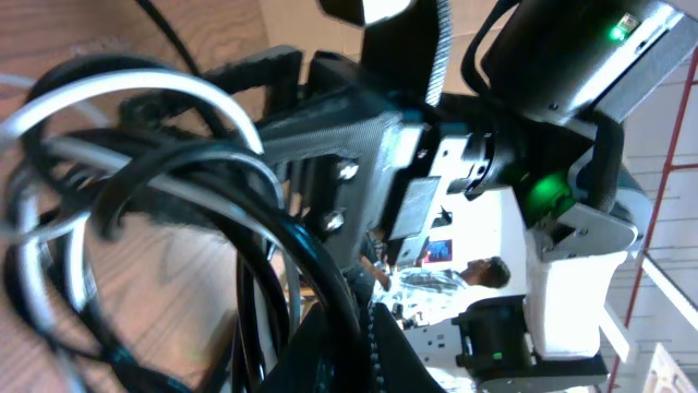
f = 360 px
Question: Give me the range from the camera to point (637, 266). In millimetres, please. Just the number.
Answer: 2698

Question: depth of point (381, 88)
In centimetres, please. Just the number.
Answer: 12.7

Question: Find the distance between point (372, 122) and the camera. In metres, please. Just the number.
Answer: 0.106

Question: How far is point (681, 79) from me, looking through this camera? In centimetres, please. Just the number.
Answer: 230.1

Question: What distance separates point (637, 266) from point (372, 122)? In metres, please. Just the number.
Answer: 3.441

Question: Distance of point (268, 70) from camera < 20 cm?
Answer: yes

